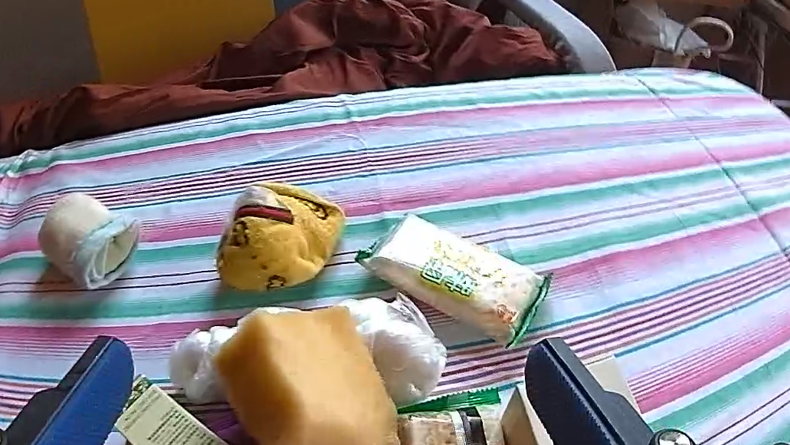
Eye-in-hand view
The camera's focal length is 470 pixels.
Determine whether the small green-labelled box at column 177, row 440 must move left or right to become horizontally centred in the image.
right
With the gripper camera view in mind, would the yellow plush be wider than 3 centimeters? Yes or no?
yes
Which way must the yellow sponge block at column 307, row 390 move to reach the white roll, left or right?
left
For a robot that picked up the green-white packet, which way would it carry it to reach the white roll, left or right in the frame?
left
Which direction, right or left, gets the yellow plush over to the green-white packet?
right
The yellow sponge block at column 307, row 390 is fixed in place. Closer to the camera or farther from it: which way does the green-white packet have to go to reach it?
closer
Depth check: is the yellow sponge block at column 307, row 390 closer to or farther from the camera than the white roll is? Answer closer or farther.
closer
